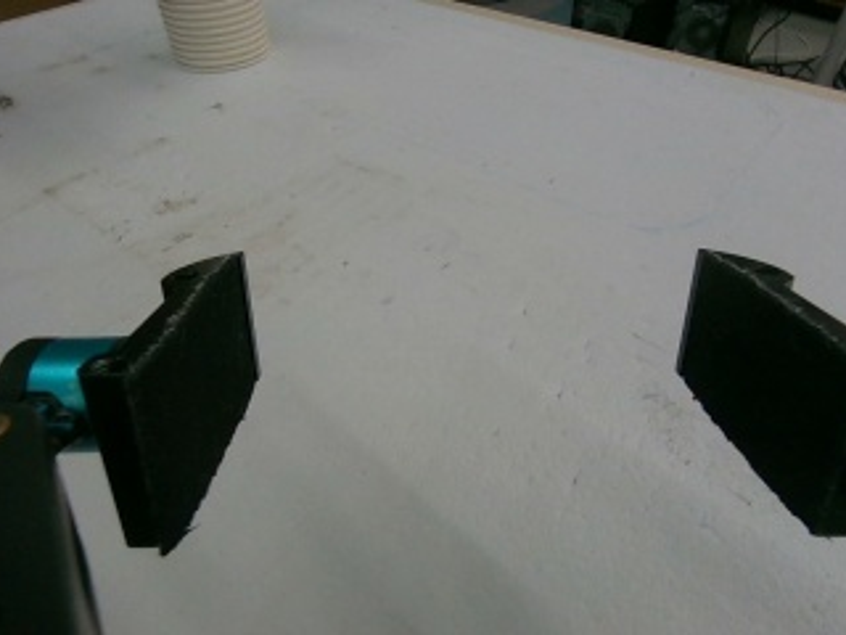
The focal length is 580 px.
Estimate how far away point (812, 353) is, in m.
0.078
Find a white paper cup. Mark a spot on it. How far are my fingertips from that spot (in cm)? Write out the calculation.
Where the fingertips would meet: at (468, 350), depth ≈ 11.2 cm
White paper cup: at (215, 27), depth ≈ 39.9 cm
Forward = object depth - fingertip depth = 39.9 - 11.2 = 28.7 cm
Right of the fingertips ≈ -15.3 cm
Down from the fingertips ≈ -20.8 cm
Distance = √(forward² + right² + down²) = √(28.7² + (-15.3)² + (-20.8)²) = 38.6 cm
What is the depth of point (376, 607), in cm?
15.4
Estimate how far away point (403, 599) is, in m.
0.155
